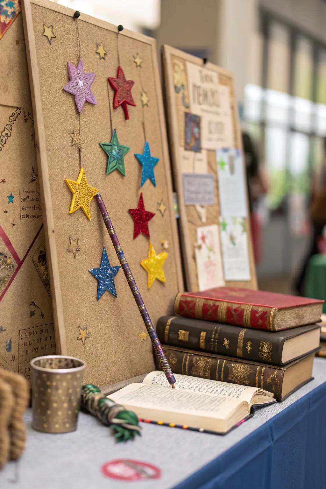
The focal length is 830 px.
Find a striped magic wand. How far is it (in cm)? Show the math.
Pixel: (136, 291)
Endpoints: (96, 194), (174, 386)
Span in the image = sqrt((174 - 96)^2 + (386 - 194)^2) = 207 px
Physical span: about 31.6 cm
Depth = focal length * physical span / span in the image = 830 * 31.6 / 207 = 126.7 cm
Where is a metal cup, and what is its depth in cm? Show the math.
Pixel: (56, 393)
Endpoints: (53, 432), (59, 355)
Span in the image = sqrt((59 - 53)^2 + (432 - 355)^2) = 77 px
Physical span: about 10.1 cm
Depth = focal length * physical span / span in the image = 830 * 10.1 / 77 = 108.9 cm
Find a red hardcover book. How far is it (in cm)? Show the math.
Pixel: (249, 307)
Endpoints: (174, 303), (321, 313)
Span in the image = sqrt((321 - 174)^2 + (313 - 303)^2) = 147 px
Physical span: about 23.8 cm
Depth = focal length * physical span / span in the image = 830 * 23.8 / 147 = 134.4 cm
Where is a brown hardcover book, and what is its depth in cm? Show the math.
Pixel: (238, 339)
Endpoints: (156, 330), (317, 346)
Span in the image = sqrt((317 - 156)^2 + (346 - 330)^2) = 162 px
Physical span: about 25.5 cm
Depth = focal length * physical span / span in the image = 830 * 25.5 / 162 = 130.6 cm
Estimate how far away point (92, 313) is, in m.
1.24
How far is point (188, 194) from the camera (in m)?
1.50
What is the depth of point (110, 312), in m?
1.27
